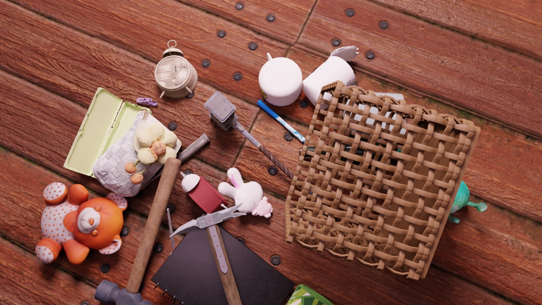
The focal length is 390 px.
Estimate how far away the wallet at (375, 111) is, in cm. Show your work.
Endpoints: (342, 112), (405, 130)
Actual span ≈ 14.0 cm
Span in pixels = √((405 - 342)² + (130 - 112)²) = 66 px
Depth = focal length · actual span / span in pixels = 390 · 14.0 / 66 = 82.7 cm
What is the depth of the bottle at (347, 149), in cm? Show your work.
Endpoints: (304, 155), (378, 145)
Actual span ≈ 15.6 cm
Span in pixels = √((378 - 304)² + (155 - 145)²) = 75 px
Depth = focal length · actual span / span in pixels = 390 · 15.6 / 75 = 81.1 cm
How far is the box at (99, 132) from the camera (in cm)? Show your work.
Endpoints: (119, 97), (84, 174)
Actual span ≈ 18.6 cm
Span in pixels = √((119 - 84)² + (174 - 97)²) = 85 px
Depth = focal length · actual span / span in pixels = 390 · 18.6 / 85 = 85.3 cm
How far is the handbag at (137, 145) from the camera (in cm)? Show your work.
Endpoints: (164, 126), (109, 189)
Actual span ≈ 17.1 cm
Span in pixels = √((164 - 109)² + (189 - 126)²) = 84 px
Depth = focal length · actual span / span in pixels = 390 · 17.1 / 84 = 79.4 cm
